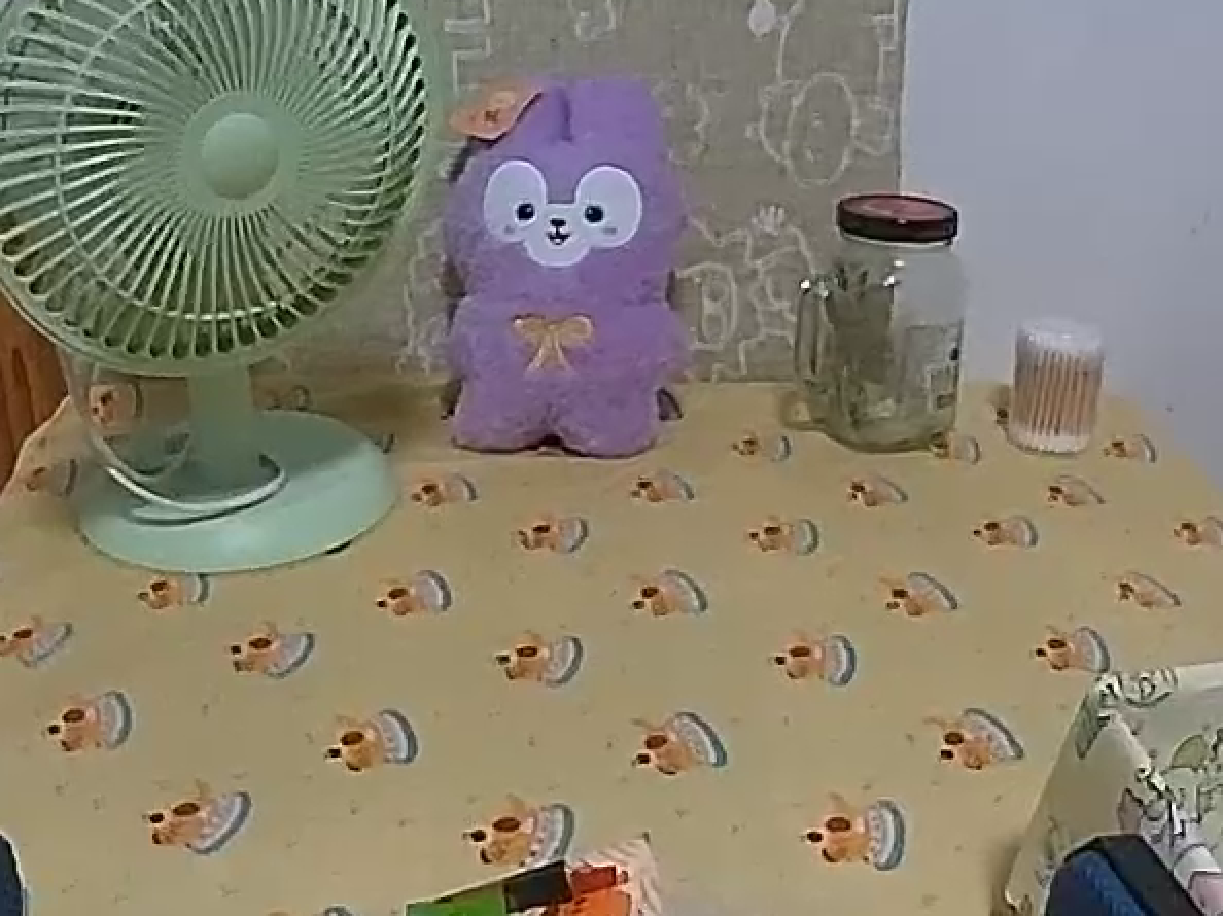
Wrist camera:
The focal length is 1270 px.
If this photo were printed on clear film and viewed from the front, would the purple plush at (567, 221) be on the right or left of the green desk fan at (200, 99)?
Right

Where should a highlight box go to cover the green desk fan at (200, 99), left or right?
Left

